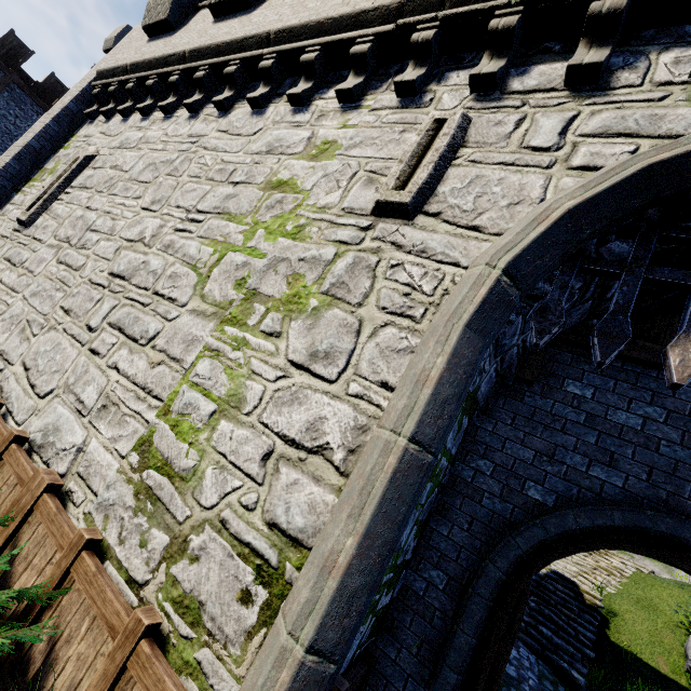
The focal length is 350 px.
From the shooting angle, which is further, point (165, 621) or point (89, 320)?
point (89, 320)

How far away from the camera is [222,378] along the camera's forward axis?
3500 millimetres

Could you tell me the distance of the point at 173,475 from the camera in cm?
318

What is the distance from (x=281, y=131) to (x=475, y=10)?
2.96m

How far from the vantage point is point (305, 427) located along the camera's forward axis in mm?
2916

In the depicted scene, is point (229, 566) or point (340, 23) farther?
point (340, 23)

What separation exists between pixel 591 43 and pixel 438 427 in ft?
14.1

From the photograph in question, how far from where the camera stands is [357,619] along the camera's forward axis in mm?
2107

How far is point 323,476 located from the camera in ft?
8.74

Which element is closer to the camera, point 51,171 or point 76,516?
point 76,516

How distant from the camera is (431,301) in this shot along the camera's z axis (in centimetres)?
302

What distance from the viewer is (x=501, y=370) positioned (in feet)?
14.9

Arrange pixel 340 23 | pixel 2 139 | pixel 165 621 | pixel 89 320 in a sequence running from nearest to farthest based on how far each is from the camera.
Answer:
1. pixel 165 621
2. pixel 89 320
3. pixel 340 23
4. pixel 2 139

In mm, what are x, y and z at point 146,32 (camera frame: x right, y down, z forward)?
(-5441, -8538, 9438)

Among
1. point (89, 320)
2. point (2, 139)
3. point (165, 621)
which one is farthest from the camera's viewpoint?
point (2, 139)

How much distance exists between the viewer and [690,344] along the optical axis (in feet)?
8.87

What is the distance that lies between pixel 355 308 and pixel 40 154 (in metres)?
11.6

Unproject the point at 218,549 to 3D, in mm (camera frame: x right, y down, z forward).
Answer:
(-993, 1593, 2705)

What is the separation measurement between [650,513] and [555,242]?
3149 mm

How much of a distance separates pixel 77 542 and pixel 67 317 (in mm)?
3647

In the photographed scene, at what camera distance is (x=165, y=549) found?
287cm

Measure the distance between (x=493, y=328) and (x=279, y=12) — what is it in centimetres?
772

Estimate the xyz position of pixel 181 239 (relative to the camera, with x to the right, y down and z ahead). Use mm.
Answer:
(-2404, -1563, 5078)
